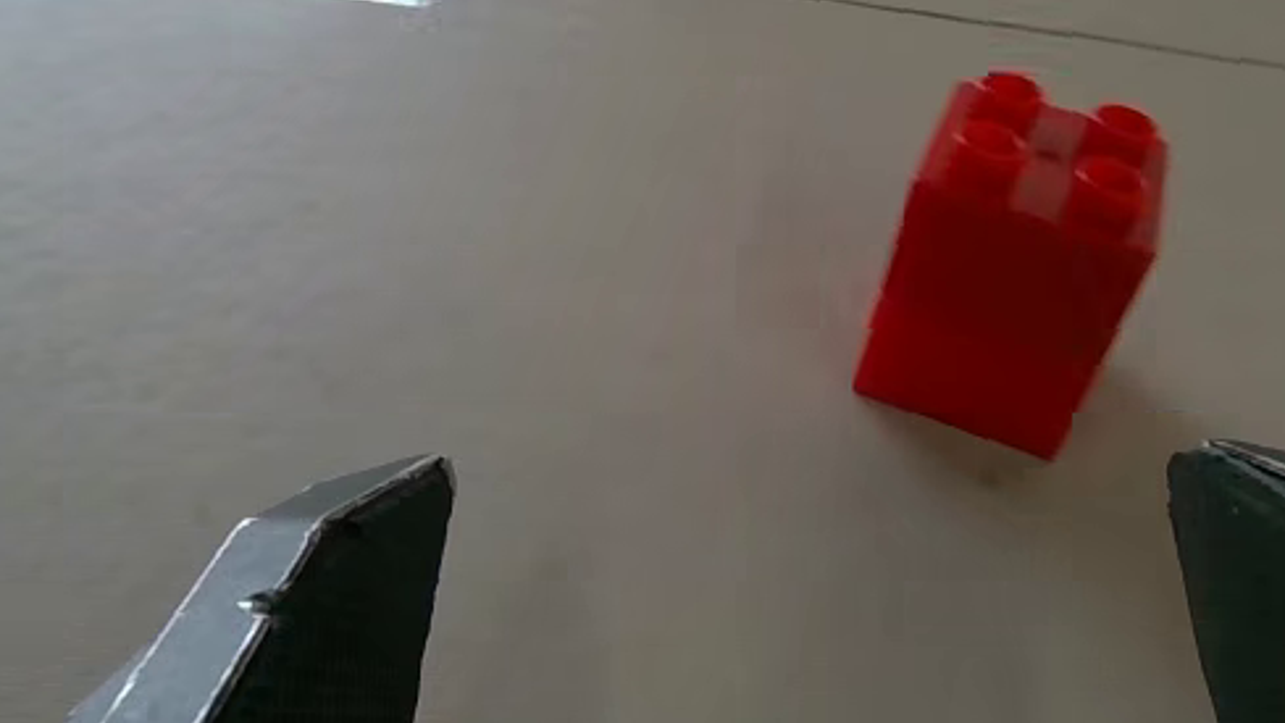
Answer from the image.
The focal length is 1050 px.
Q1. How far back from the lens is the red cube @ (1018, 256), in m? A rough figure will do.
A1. About 0.14 m.

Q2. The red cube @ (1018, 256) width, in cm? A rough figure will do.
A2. About 3 cm.

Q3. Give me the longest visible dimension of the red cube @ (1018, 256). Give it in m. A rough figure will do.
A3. About 0.05 m.

